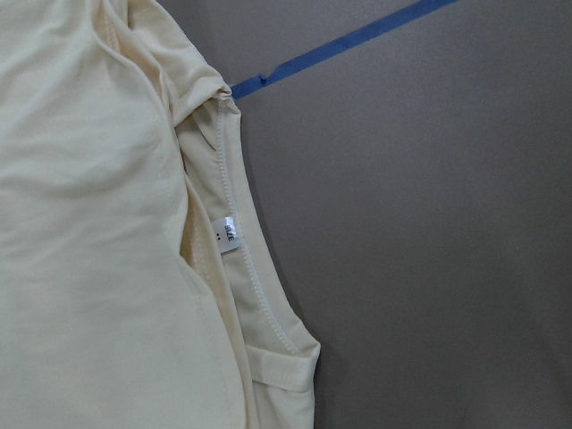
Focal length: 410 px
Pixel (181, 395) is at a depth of 243 mm.
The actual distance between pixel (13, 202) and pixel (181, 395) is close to 176 mm.
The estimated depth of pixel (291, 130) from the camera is 261 mm.
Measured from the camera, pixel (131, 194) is 271 mm away.
